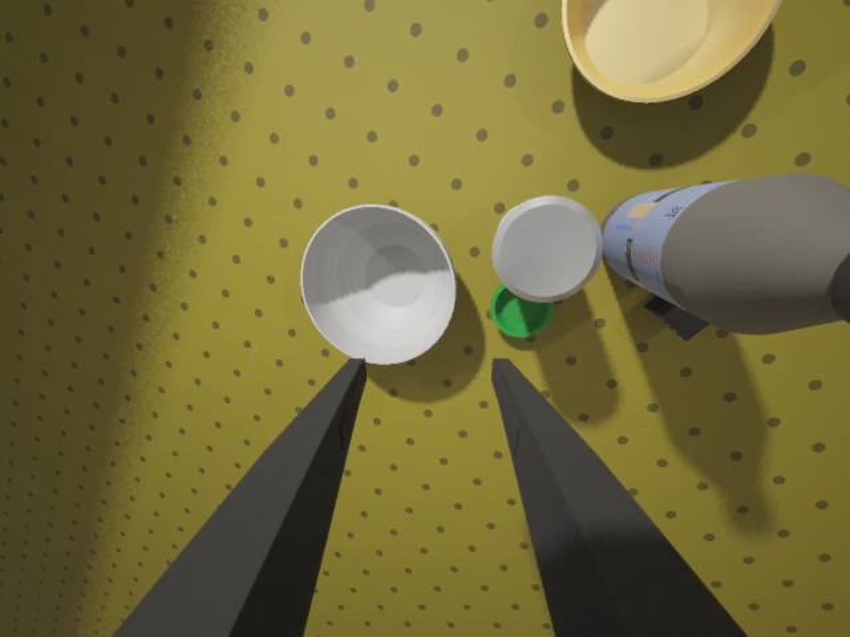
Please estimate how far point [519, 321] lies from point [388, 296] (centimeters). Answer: 12.4
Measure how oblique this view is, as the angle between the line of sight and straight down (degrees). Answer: 20
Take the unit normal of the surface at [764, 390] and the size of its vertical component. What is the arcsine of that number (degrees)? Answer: 90
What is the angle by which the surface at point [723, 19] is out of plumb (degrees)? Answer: 40
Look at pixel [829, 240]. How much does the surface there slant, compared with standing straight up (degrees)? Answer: 26
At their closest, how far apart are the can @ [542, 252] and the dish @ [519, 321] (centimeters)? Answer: 0.6
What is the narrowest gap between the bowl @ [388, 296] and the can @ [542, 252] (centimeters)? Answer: 3.4
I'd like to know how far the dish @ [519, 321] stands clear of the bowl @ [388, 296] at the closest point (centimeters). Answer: 3.4
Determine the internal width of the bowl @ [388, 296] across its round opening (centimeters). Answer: 12.4
